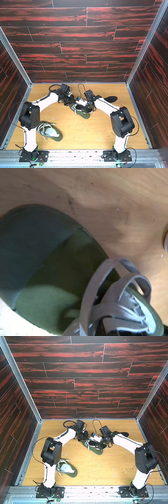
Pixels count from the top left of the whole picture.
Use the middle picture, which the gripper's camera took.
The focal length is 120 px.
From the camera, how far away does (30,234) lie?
0.12m

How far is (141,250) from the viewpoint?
214 mm

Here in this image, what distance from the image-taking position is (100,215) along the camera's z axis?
15.8cm

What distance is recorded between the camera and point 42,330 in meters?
0.16

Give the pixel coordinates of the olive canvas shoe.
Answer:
[42,265]

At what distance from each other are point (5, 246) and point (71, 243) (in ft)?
0.18

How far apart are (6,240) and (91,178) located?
0.357 feet

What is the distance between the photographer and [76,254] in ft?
0.43

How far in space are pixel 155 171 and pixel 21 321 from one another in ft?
0.92

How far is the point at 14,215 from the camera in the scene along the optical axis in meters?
0.12

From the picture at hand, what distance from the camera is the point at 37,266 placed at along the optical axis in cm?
12.3

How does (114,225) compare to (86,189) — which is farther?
(114,225)

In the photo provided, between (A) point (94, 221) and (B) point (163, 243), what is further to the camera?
(B) point (163, 243)

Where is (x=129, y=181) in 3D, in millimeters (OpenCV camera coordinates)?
(67, -96, 166)

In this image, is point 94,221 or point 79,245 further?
point 94,221

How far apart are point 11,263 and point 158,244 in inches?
10.12

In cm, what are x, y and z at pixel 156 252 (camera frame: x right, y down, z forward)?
(16.4, 0.1, 23.8)

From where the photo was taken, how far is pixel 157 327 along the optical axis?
95 mm
